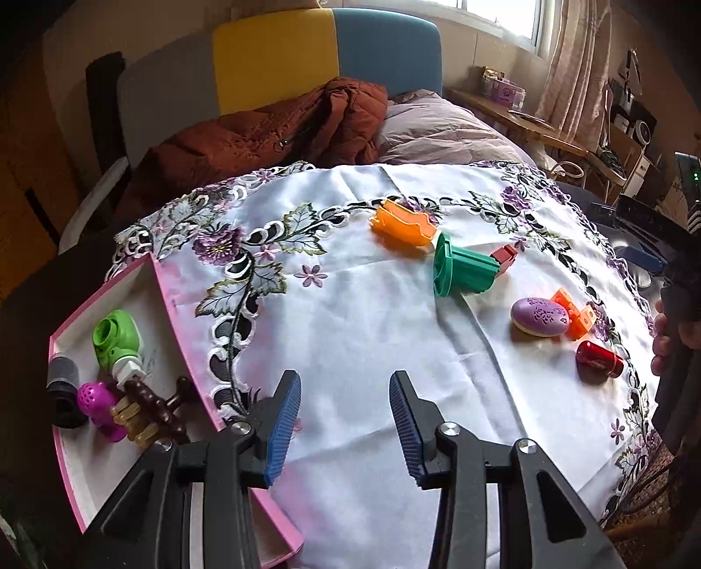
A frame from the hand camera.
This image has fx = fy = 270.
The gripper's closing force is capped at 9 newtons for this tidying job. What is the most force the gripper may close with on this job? It may close with at most 9 newtons.
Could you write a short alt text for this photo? A gripper reaches over a flowery white cloth scattered with colourful plastic toys, beside a pink-edged box.
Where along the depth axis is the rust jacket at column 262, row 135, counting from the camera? 51.1 cm
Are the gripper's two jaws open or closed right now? Open
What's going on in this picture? A two-jawed gripper hovers over a cloth-covered table with small bright objects on it, with a bed and a window in the background.
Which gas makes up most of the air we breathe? Nitrogen
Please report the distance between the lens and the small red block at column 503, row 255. 23.8 cm
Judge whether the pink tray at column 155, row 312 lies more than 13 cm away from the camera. Yes
